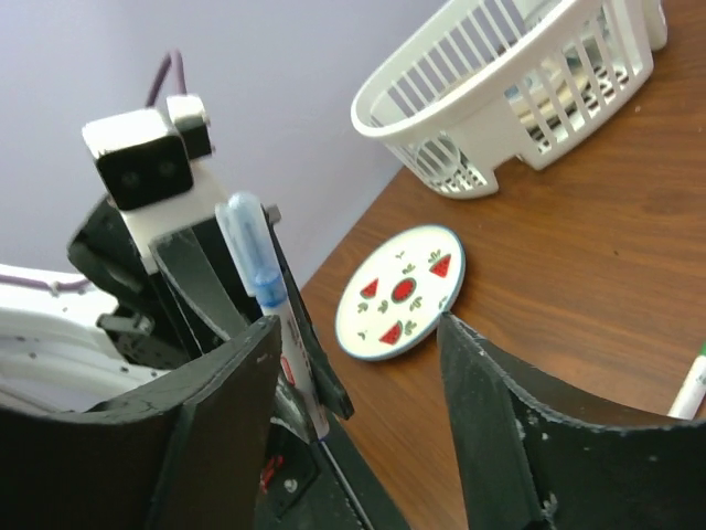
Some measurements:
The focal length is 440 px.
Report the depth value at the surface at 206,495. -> Approx. 8.1 cm.
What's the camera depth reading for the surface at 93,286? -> Approx. 36.1 cm.
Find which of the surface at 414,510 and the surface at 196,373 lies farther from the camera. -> The surface at 414,510.
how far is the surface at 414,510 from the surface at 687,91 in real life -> Approx. 50.4 cm.
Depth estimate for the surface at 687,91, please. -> Approx. 45.2 cm.
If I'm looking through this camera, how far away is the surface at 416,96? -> Approx. 73.4 cm.
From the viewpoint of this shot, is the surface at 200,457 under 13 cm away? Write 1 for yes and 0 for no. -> 1
